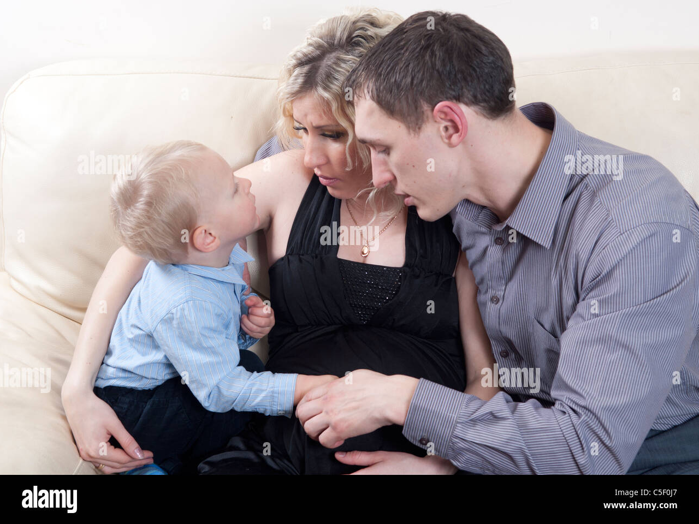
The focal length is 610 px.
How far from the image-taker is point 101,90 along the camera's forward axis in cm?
157

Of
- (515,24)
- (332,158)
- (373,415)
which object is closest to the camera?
(373,415)

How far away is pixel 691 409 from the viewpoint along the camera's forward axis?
1156 mm

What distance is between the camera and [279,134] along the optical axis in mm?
1519

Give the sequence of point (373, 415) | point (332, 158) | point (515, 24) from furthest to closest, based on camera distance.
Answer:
1. point (515, 24)
2. point (332, 158)
3. point (373, 415)

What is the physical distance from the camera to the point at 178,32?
1789mm

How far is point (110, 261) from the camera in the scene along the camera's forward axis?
4.73 feet

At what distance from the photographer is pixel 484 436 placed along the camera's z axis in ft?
3.44

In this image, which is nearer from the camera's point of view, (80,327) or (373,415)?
(373,415)

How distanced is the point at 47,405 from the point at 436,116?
0.99 meters

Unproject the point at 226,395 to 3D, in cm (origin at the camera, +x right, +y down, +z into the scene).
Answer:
(-25, 27, 121)

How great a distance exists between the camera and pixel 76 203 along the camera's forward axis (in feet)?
5.04

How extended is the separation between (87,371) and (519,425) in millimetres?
877

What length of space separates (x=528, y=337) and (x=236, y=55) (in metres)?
1.19

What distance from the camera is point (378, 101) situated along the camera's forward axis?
3.77 feet

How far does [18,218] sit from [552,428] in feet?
4.50

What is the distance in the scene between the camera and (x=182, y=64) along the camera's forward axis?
1618mm

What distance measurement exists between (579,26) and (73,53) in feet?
4.91

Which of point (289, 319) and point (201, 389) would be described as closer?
point (201, 389)

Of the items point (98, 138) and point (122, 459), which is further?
point (98, 138)

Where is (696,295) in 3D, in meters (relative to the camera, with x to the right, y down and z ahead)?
(0.63, 0.06, 1.10)

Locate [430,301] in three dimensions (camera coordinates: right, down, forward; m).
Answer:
(0.19, 0.09, 1.40)

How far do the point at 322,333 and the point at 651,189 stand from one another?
77 cm
